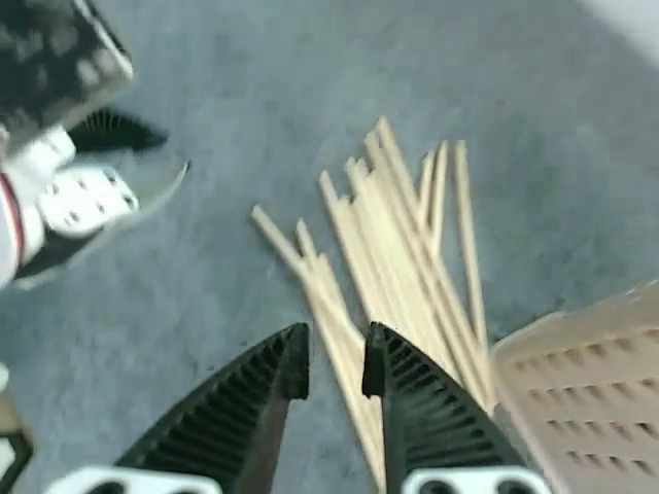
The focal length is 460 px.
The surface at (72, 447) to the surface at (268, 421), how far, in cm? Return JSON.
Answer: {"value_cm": 18.2}
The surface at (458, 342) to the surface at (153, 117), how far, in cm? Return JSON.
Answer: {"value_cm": 23.3}
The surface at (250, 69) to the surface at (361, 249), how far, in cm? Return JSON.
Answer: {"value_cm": 15.2}
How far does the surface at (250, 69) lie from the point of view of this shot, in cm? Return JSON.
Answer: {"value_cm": 32.2}
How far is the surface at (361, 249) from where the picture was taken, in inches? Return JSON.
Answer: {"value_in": 10.9}
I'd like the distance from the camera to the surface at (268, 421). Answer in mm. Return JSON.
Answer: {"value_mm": 93}
